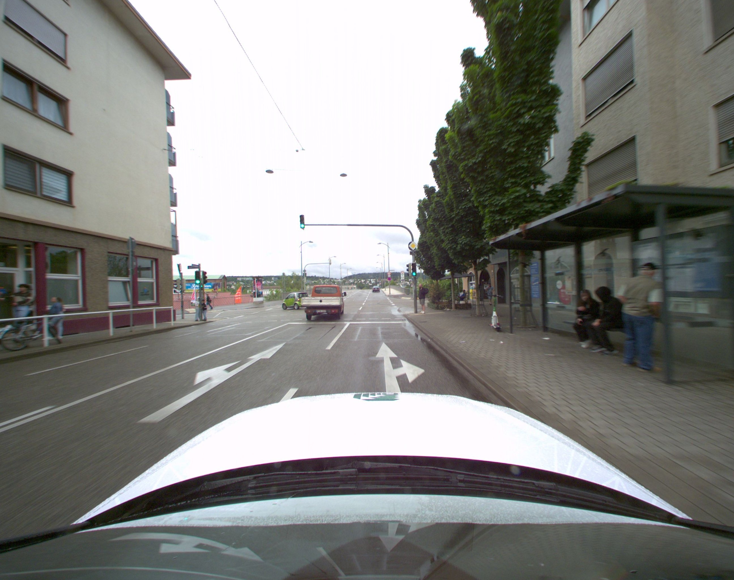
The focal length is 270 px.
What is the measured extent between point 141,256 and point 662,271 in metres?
20.3

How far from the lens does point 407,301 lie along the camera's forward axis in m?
33.4

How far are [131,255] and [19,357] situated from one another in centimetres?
795

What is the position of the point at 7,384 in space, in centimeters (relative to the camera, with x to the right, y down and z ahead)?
(-669, 174, 503)

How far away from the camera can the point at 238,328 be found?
1232 cm

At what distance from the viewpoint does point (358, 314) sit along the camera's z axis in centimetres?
1789

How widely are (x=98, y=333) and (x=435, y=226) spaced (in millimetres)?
17781

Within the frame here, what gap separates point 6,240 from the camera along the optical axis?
10034mm

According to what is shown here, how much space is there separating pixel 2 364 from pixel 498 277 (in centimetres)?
2366

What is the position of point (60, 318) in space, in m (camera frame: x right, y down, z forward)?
(-11.83, 1.13, 10.43)

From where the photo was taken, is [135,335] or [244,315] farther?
[244,315]

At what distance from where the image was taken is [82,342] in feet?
32.1

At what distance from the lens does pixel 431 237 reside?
1667 cm

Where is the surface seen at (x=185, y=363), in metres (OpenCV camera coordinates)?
(-4.09, 1.62, 6.01)

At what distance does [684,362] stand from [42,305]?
1891cm

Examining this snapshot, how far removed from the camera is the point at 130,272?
47.8ft

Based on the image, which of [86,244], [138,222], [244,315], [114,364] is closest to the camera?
[114,364]

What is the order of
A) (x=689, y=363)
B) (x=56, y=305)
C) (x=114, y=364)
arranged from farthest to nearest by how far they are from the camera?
(x=56, y=305) > (x=114, y=364) > (x=689, y=363)

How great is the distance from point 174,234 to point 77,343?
1134 centimetres

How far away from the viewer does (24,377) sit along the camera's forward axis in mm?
5485

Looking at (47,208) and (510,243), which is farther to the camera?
(47,208)

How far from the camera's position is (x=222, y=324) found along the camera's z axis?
48.1ft

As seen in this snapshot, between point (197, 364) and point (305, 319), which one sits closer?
point (197, 364)
